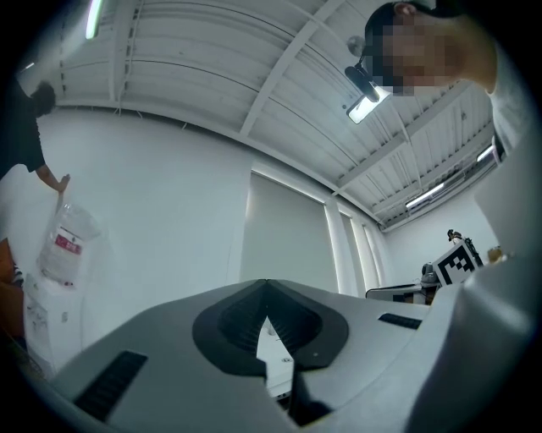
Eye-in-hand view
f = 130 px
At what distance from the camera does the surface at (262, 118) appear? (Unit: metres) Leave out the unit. 1.317
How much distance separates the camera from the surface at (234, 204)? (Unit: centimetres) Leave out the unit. 111.3
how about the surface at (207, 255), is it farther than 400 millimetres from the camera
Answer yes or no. Yes.
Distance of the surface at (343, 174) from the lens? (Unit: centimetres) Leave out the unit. 205.4
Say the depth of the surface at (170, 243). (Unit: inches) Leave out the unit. 28.1
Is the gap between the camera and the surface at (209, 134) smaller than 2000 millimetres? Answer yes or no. Yes.
